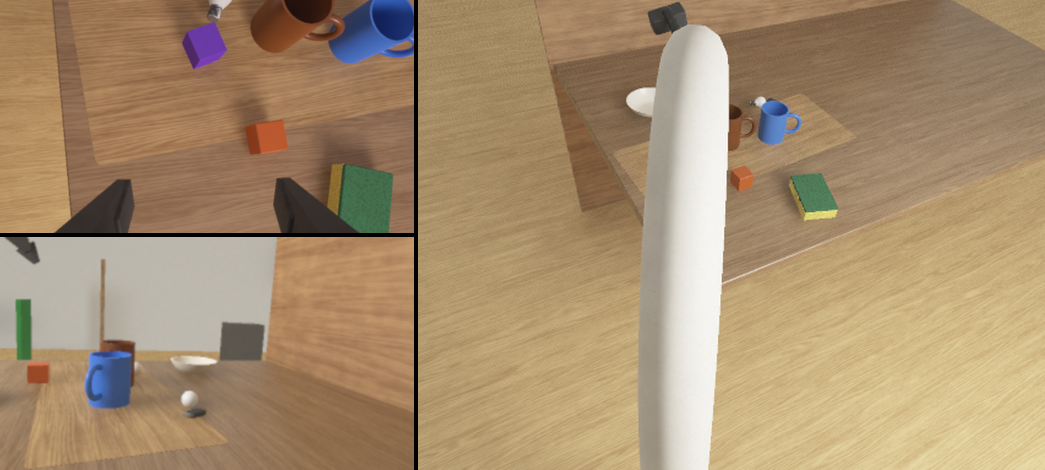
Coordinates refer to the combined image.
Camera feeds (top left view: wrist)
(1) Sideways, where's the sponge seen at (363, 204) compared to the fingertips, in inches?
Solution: 8.3 inches right.
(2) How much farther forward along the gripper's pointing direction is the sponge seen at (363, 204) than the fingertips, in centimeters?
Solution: 20.3 centimeters.
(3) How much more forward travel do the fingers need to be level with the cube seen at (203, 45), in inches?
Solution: 10.6 inches.
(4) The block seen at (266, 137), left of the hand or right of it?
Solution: Right.
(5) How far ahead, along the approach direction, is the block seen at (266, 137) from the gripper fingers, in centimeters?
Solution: 22.1 centimeters.
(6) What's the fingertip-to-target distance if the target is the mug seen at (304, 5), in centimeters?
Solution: 35.7 centimeters.
